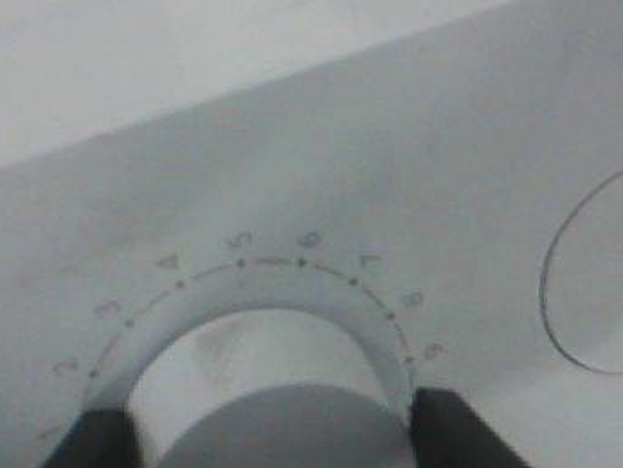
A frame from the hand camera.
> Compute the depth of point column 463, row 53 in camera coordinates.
Depth: 0.117m.
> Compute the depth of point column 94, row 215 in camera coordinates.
Close to 0.110m.
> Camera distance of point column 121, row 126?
0.107m or so.
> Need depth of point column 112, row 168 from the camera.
Depth: 0.109m.
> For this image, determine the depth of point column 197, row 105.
That's 0.109m.
